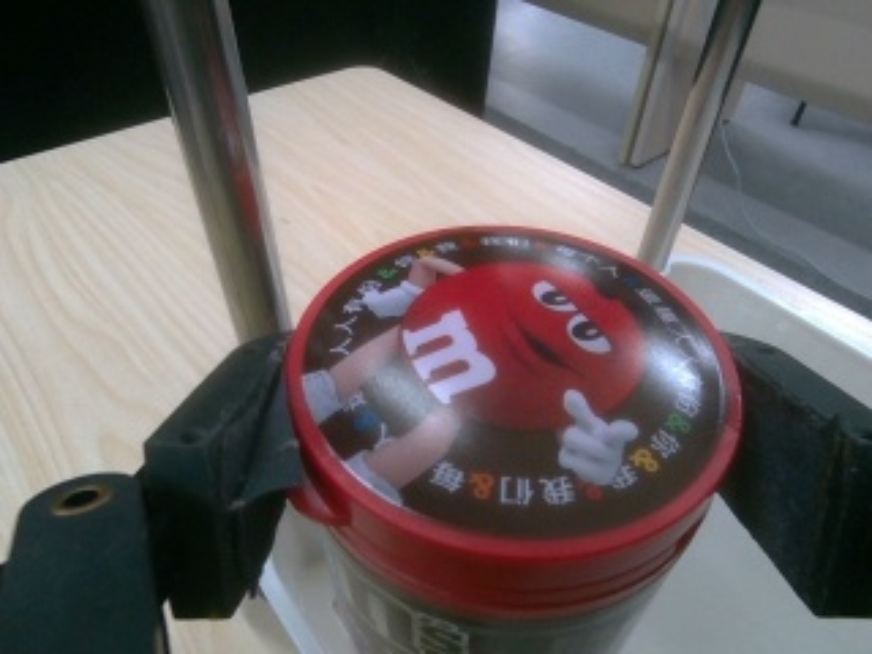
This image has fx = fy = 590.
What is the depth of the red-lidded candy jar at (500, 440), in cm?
7.3
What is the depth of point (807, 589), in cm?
7.2
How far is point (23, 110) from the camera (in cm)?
72.5
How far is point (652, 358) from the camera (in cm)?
8.2
